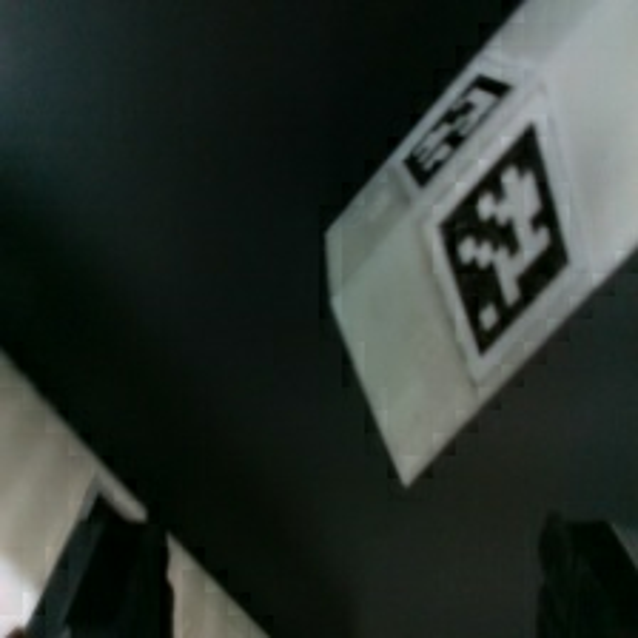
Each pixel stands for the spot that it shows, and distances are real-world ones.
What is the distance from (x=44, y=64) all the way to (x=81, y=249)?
0.027 metres

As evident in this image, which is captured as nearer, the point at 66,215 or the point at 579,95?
the point at 579,95

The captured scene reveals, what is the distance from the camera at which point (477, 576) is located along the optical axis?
15.0 cm

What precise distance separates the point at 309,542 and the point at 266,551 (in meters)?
0.014

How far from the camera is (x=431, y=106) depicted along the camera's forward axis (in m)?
0.118

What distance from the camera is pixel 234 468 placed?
0.138 m

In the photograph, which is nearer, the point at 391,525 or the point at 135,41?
the point at 135,41

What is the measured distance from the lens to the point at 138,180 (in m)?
0.119

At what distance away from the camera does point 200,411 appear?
133 mm

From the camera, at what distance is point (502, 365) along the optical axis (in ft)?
0.347

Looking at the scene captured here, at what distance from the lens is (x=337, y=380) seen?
0.437 ft

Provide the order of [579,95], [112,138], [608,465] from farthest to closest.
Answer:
[608,465], [112,138], [579,95]

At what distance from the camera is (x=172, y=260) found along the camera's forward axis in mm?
124

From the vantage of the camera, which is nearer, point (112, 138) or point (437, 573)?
point (112, 138)

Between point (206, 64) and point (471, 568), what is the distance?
0.391 ft

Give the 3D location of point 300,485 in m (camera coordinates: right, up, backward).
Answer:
(-0.007, -0.030, -0.140)

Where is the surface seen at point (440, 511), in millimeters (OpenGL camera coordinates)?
(37, -35, -144)

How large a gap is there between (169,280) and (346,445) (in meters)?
0.058

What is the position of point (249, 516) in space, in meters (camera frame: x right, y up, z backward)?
(-0.023, -0.036, -0.141)

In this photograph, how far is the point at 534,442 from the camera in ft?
0.459

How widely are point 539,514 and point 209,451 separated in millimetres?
105

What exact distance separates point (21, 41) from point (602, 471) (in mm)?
178

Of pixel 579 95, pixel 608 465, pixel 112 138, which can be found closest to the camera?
pixel 579 95
